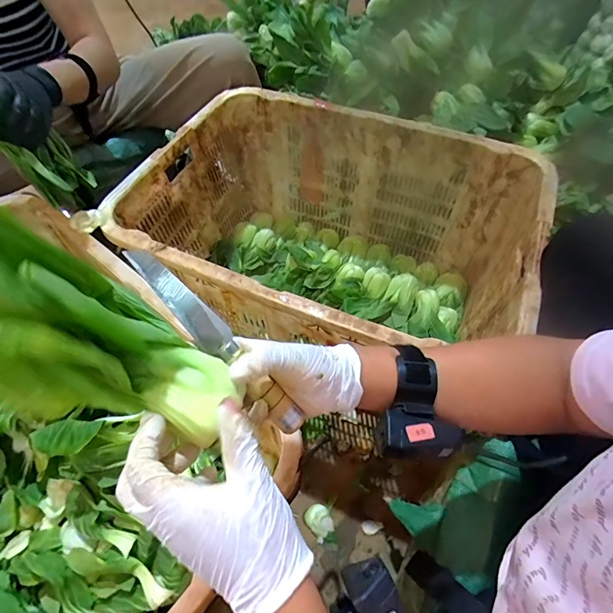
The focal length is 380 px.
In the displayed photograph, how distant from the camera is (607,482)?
0.802ft

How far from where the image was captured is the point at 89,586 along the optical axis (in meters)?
0.548

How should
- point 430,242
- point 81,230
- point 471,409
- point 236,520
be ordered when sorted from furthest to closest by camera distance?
point 430,242 > point 81,230 > point 471,409 > point 236,520

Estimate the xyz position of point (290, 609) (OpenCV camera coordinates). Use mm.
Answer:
(-9, 171, 216)

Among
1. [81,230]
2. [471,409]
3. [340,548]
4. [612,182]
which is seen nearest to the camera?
[471,409]

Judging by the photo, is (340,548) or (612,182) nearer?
(340,548)

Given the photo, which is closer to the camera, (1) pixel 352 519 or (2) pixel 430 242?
(1) pixel 352 519

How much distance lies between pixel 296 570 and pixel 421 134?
0.732 metres

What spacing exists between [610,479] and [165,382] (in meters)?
0.300

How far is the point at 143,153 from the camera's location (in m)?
0.884

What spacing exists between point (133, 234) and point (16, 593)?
21.58 inches

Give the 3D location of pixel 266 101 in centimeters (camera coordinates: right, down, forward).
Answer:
(-8.4, -42.7, 79.8)

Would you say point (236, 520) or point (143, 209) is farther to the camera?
point (143, 209)

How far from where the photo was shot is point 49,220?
24.21 inches

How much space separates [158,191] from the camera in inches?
28.27

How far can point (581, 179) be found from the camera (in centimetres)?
103.4

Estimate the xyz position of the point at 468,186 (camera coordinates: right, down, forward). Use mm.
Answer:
(325, -241, 770)

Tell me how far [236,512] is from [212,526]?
1.5 cm

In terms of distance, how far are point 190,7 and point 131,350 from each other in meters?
1.949

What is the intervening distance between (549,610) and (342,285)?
69.4 cm

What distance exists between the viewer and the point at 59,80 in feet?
2.002

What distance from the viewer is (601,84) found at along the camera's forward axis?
109.3cm

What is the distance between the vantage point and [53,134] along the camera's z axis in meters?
0.542
